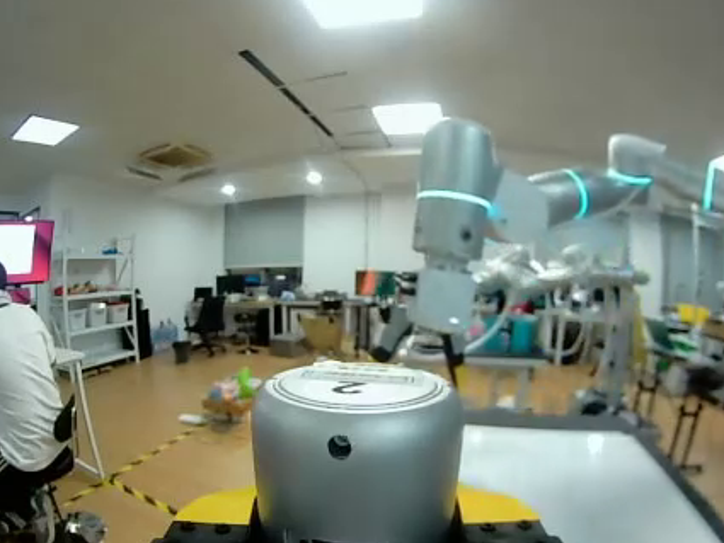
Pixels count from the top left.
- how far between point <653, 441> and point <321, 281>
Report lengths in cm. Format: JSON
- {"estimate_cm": 517.6}
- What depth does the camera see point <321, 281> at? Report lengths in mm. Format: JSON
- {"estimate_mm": 5544}
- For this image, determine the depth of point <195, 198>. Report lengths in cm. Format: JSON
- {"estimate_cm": 541.5}
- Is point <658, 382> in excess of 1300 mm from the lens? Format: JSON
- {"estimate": true}
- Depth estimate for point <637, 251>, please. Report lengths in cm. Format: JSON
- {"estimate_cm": 368.9}
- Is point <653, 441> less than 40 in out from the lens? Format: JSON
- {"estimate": true}
